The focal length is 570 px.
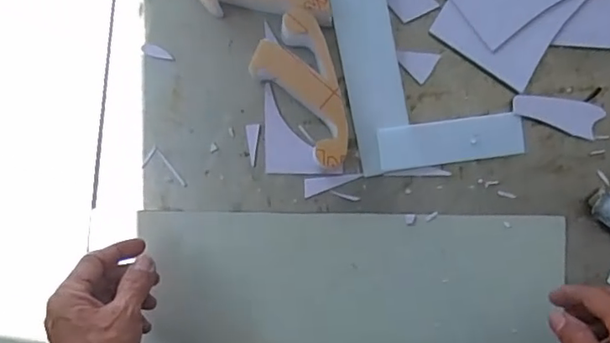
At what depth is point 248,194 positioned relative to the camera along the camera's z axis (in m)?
0.532

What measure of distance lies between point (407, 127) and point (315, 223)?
12.2 cm

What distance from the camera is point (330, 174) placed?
52.7 centimetres

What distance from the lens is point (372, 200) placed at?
523mm

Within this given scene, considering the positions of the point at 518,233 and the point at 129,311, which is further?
the point at 518,233

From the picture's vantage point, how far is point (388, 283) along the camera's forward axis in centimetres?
51.8

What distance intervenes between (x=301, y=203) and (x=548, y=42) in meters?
0.268

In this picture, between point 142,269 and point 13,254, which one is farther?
point 13,254

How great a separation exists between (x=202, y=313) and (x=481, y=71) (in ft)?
1.123

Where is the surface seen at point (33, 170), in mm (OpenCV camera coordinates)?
(-316, 0, 669)

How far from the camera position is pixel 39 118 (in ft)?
2.196

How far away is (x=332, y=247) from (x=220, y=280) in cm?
11.0

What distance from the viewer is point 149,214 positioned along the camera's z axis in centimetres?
53.4

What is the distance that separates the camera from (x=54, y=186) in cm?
68.7

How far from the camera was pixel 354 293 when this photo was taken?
20.58 inches

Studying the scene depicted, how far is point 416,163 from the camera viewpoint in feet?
1.702

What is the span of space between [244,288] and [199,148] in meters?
0.138

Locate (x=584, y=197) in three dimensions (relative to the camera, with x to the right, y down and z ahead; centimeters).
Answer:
(25.6, 2.4, 51.4)

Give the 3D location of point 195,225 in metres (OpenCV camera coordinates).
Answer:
(-0.102, 0.051, 0.533)

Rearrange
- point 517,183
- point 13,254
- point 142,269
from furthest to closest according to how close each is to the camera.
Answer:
point 13,254 → point 517,183 → point 142,269

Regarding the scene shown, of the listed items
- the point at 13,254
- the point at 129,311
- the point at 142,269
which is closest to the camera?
the point at 129,311

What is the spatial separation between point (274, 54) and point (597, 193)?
31.5cm

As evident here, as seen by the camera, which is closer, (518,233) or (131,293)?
(131,293)
